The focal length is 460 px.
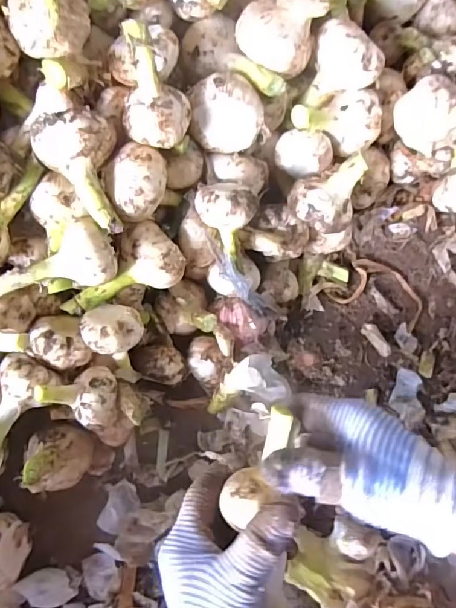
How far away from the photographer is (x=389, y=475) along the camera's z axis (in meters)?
0.28

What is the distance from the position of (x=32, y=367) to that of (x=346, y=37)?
367 millimetres

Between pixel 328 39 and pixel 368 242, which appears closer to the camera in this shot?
pixel 328 39

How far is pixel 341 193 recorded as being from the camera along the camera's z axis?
398mm

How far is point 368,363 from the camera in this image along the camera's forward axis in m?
0.48

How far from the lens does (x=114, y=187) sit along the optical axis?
0.36 metres

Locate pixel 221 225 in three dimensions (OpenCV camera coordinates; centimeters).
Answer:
(-0.5, -6.3, 36.9)

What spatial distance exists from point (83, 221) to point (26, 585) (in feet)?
1.04

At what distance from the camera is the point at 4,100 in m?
0.37

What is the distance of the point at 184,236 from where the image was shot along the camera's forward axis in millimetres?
399

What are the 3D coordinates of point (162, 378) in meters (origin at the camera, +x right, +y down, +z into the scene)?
(-0.060, 0.068, 0.428)

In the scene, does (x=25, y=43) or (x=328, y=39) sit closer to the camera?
(x=25, y=43)

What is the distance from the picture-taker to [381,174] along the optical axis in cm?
44.7

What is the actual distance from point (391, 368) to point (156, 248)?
0.27 metres

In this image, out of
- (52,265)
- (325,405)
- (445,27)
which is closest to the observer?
(325,405)

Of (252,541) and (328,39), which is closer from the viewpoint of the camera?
(252,541)

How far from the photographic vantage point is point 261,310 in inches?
16.99

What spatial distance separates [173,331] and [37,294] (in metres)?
0.13

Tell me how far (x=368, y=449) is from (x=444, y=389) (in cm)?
23.3

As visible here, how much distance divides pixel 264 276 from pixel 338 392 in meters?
0.14

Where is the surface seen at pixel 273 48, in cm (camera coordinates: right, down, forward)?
(3.6, -20.1, 35.9)

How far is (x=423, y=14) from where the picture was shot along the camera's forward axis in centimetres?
45.7

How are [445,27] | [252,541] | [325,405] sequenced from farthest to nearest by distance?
[445,27] > [325,405] > [252,541]
